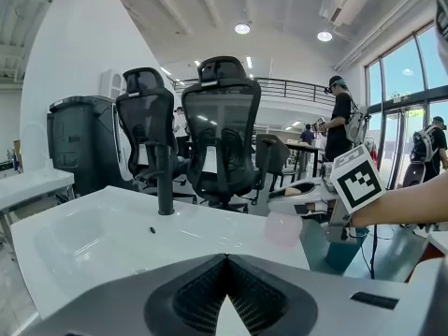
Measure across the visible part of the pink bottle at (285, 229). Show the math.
Real size ~ 7.3 cm
Edges: (264, 227), (301, 232)
Size in pixels = sqrt((301 - 264)**2 + (232 - 227)**2) = 37 px
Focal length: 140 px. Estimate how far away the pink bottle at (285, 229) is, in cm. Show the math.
Depth = focal length * real size / size in pixels = 140 * 7.3 / 37 = 27.6 cm
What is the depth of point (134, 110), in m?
0.819
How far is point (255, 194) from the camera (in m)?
1.672
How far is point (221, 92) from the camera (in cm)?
69.2
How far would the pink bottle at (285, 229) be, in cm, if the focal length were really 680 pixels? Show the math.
Depth = focal length * real size / size in pixels = 680 * 7.3 / 37 = 134.2 cm
